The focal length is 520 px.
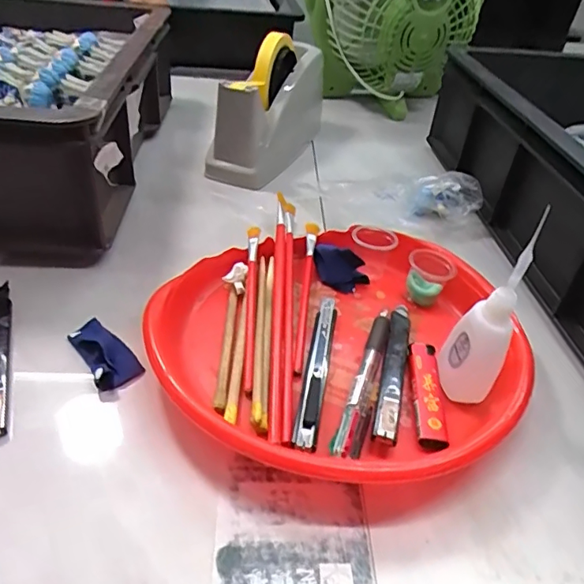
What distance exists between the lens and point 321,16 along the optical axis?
2.322 feet

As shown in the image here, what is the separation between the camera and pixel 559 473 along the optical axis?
0.312 meters

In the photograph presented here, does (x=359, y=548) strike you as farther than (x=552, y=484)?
No

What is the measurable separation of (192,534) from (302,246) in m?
0.258

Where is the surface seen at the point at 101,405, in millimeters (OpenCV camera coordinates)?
(-120, 71, 326)

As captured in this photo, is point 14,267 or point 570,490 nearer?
point 570,490

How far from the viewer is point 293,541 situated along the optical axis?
0.267 meters

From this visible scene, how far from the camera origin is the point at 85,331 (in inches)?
14.32

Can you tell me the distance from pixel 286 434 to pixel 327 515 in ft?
0.172

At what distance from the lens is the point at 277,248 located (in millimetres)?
445

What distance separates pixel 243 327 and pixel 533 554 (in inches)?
8.68

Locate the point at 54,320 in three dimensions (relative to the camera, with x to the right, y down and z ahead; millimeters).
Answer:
(-172, 21, 376)

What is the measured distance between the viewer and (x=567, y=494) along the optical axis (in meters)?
0.303

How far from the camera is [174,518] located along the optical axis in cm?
27.3

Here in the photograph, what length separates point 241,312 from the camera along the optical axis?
15.06 inches

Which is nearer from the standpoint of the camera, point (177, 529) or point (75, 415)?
point (177, 529)

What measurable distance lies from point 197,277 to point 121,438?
140 millimetres

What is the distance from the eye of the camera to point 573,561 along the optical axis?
0.271 metres

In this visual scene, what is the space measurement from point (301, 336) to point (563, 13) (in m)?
0.787

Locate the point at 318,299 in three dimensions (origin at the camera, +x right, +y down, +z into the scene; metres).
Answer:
(0.021, 0.006, 0.407)

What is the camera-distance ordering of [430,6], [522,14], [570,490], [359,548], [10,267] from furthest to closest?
[522,14]
[430,6]
[10,267]
[570,490]
[359,548]

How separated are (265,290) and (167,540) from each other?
194 mm

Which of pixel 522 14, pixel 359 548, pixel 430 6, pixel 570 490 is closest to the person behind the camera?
pixel 359 548
